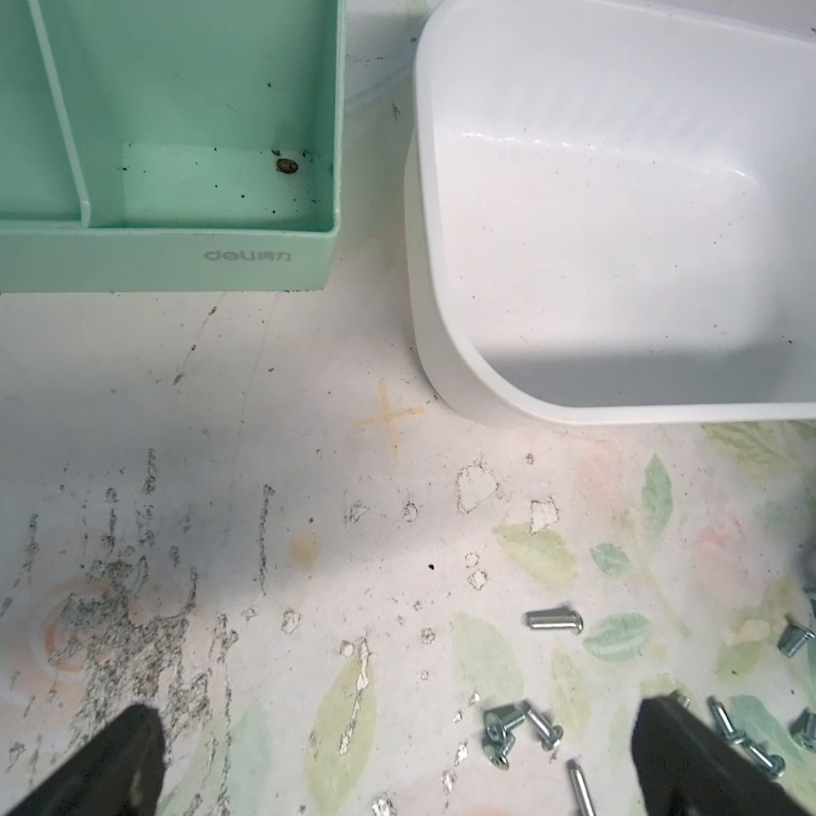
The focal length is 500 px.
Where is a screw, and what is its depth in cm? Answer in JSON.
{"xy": [561, 618], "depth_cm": 22.0}
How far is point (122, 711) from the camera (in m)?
0.18
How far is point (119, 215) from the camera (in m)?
0.20
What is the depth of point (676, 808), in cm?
7.9
